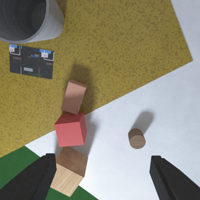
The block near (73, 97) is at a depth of 295 mm.
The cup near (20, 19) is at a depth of 246 mm.
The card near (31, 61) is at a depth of 298 mm.
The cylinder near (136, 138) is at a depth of 307 mm.
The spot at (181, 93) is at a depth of 304 mm.
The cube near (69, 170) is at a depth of 296 mm.
